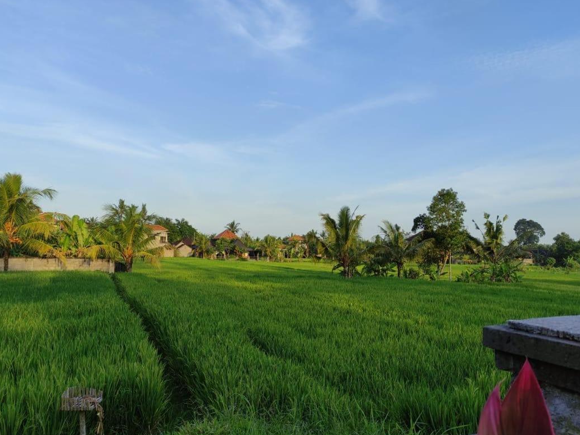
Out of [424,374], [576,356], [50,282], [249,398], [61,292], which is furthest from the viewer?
[50,282]

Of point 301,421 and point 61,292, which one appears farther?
point 61,292

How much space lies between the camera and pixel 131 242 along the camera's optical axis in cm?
1682

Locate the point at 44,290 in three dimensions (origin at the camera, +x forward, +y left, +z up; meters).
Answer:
(8.64, 5.80, -1.73)

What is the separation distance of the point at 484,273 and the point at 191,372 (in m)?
15.5

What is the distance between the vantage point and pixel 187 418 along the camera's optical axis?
9.65 ft

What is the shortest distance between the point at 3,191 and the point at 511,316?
17076mm

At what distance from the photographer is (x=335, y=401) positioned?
255 centimetres

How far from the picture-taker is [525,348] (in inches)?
49.3

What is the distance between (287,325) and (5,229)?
14485 millimetres

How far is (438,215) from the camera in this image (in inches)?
841

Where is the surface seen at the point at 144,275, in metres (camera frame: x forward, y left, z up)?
(14.43, 5.73, -2.31)

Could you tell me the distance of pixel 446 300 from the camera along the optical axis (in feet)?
28.2

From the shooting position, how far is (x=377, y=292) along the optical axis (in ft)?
32.3

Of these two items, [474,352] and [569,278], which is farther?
[569,278]

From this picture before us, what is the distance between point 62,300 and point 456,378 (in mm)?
6963

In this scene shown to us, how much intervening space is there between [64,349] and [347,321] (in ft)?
12.3

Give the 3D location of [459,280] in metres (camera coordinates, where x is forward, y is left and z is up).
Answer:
(15.98, -7.32, -2.76)

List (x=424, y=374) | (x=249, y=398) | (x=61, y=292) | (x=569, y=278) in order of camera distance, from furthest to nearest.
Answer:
(x=569, y=278)
(x=61, y=292)
(x=424, y=374)
(x=249, y=398)

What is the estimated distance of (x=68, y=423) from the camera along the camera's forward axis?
236 cm

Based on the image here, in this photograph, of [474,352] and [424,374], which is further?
[474,352]

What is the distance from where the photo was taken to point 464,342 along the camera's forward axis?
4415mm

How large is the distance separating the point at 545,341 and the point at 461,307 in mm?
6864
